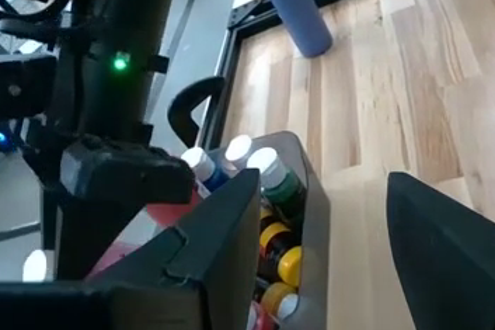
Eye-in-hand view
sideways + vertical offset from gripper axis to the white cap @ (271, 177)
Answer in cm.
It's 2.2 cm to the left and 11.0 cm down in the gripper's frame.
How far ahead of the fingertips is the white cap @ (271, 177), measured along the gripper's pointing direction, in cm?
22.6 cm more.
